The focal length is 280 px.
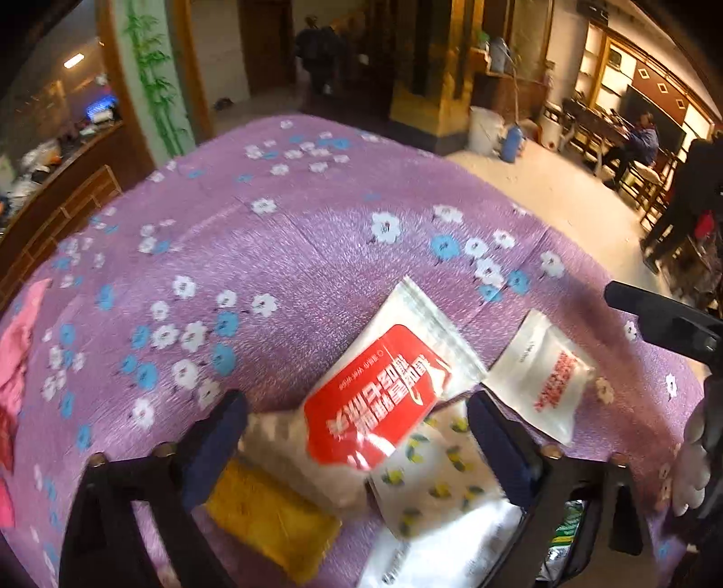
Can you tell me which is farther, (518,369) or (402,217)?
(402,217)

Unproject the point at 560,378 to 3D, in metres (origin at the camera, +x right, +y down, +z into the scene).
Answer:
(0.133, 0.043, 0.141)

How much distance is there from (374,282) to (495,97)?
8.007ft

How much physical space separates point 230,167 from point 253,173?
0.164ft

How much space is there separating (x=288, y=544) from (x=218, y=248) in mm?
219

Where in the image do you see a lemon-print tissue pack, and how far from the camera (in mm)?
(434, 475), 101 mm

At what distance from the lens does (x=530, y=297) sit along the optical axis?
0.18 meters

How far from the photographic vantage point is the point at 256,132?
0.36m

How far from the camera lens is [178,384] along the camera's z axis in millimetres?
149

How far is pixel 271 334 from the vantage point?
0.17 m

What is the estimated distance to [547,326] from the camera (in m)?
0.17

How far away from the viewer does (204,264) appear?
0.20 metres

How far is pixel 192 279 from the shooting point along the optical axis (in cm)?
19.5

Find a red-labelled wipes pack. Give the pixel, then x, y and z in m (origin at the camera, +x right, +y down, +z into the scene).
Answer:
(389, 385), at (0.014, 0.032, 0.117)

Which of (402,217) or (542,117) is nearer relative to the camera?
(402,217)

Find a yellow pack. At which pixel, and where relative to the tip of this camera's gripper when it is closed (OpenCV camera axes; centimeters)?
[271,520], offset (-3.7, 5.7, -3.8)

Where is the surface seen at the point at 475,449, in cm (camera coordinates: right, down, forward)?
(5.3, 6.2, 10.6)

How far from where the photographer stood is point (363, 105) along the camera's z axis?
6.530ft

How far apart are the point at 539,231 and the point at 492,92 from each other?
2307 millimetres

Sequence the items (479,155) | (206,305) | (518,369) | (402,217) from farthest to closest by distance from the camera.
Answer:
(479,155)
(402,217)
(206,305)
(518,369)
